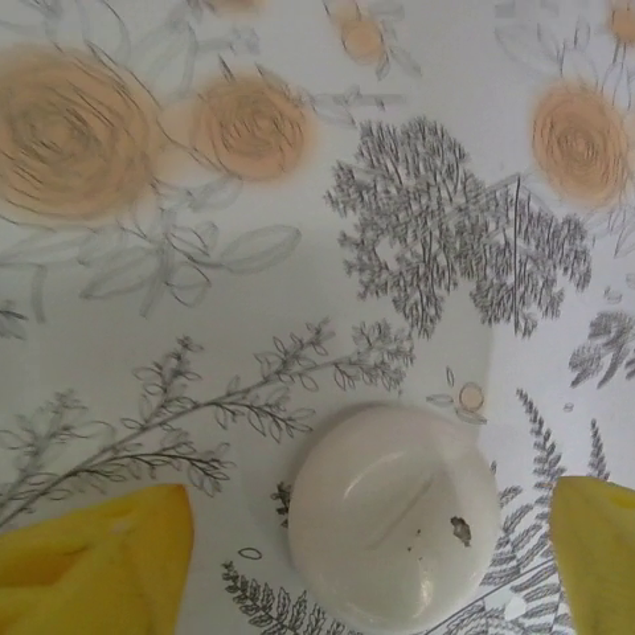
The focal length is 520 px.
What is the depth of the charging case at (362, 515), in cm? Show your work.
Actual size: about 4.9 cm
Edge pixels: (289, 507), (497, 530)
Apparent size = sqrt((497 - 289)^2 + (530 - 507)^2) = 209 px
Distance from the camera = focal length * actual size / apparent size = 520 * 4.9 / 209 = 12.2 cm
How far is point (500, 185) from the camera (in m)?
0.152
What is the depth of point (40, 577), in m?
0.066
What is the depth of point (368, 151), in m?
0.138
